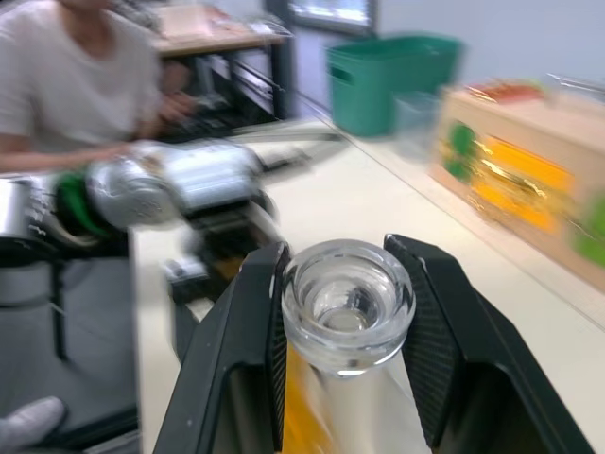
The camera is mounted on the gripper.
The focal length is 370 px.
Range to the seated person located at <57, 66>?
About 33.2in
Checking: how far is point <145, 379> from my camera right now?
About 11.8in
Need depth of point <419, 253> from the camera.
About 3.2in
Along the optical axis, what's the offset from point <267, 271> to point <600, 137>?
About 10.9in
How far do you reckon the seated person located at <57, 66> is from point <602, 279>?
About 42.2in
How much farther than point <217, 163> is point <602, 279> from the camera?
About 3.7in
What distance separates point <50, 49> from the camera?
About 32.7in
